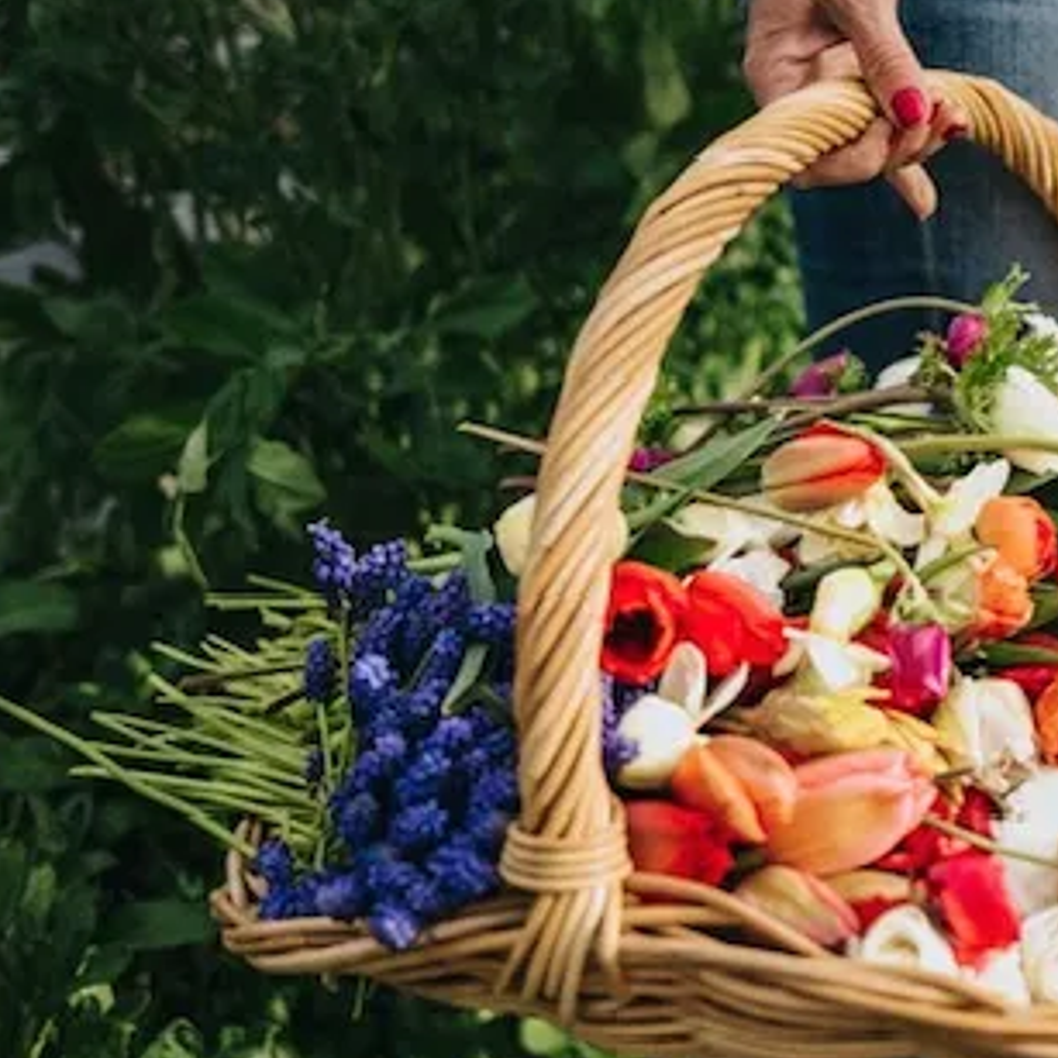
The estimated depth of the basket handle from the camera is 1.31 meters.
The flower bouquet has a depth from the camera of 1.41 meters.
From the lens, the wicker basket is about 1.29 meters away.
